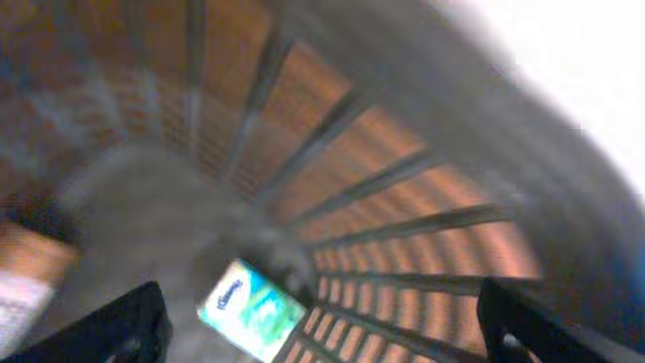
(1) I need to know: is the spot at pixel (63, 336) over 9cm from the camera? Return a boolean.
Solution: false
